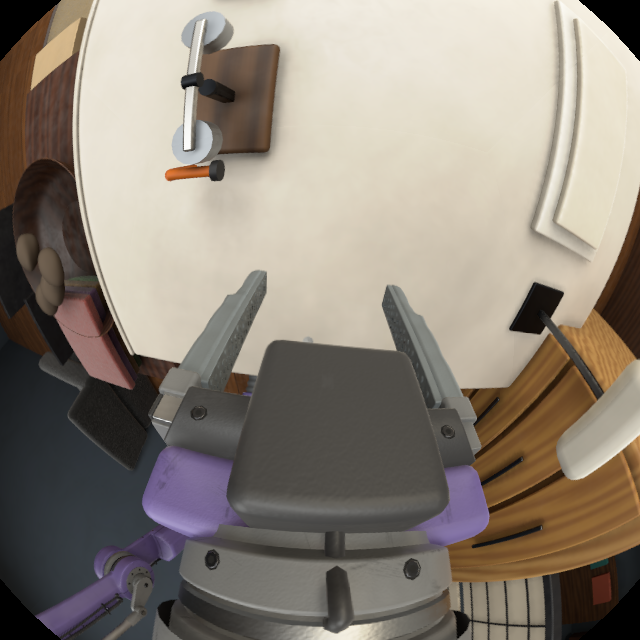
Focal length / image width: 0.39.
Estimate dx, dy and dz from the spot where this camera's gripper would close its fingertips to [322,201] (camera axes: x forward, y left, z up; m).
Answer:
(0.136, 0.001, 0.135)

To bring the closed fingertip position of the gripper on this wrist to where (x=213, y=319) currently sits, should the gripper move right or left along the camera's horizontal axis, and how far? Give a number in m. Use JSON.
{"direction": "left", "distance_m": 0.053}

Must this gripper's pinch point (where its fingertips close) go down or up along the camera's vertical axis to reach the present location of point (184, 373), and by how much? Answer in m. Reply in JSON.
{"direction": "down", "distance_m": 0.040}

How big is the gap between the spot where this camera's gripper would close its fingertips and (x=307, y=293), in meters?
0.228

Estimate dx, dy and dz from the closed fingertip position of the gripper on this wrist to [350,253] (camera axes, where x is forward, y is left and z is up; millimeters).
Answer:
(181, -40, 74)

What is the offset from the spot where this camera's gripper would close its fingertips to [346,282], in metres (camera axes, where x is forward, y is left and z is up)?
(0.211, -0.037, 0.036)

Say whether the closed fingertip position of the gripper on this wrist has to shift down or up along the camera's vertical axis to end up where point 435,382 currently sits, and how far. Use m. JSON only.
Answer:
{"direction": "down", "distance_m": 0.047}

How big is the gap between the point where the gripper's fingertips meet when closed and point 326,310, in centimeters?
24.4

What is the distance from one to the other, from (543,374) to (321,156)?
0.664m

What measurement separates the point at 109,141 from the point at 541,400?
1048 mm

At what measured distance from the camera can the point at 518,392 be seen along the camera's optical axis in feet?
1.649

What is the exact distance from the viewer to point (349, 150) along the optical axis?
25.9 centimetres

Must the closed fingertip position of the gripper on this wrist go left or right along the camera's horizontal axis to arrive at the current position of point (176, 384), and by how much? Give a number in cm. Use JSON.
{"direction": "left", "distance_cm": 5.1}

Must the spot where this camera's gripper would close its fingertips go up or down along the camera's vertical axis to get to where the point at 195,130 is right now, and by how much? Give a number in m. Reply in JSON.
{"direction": "up", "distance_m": 0.149}

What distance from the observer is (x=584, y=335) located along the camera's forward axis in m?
0.384

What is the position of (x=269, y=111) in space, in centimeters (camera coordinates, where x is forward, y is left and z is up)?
(21.7, 6.0, 24.7)

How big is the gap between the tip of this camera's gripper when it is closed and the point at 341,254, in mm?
198

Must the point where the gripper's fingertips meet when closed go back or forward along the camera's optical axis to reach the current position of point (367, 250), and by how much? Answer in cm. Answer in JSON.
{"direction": "forward", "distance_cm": 17.7}

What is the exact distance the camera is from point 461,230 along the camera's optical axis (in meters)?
0.312

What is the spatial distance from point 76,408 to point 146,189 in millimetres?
1561
